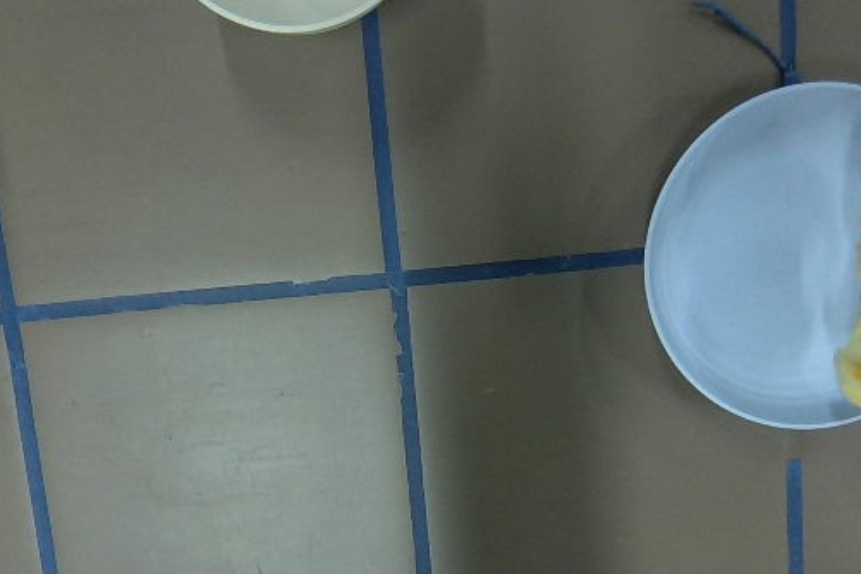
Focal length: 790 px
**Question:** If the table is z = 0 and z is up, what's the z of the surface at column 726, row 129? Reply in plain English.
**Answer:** Measured up from the table, the surface at column 726, row 129 is at 1 in.

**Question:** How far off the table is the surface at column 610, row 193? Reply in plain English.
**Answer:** Relative to the table, the height of the surface at column 610, row 193 is 0 in.

